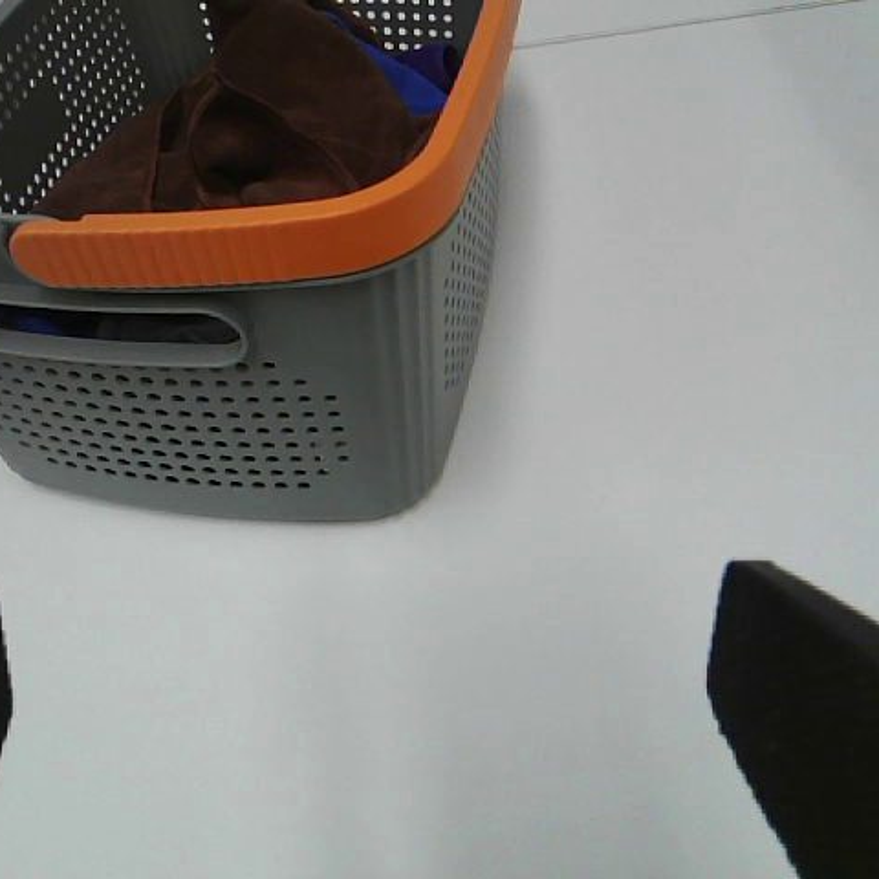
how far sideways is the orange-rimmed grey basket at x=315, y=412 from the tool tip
Left by 0.011 metres.
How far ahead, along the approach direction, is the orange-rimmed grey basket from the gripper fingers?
~0.229 metres.
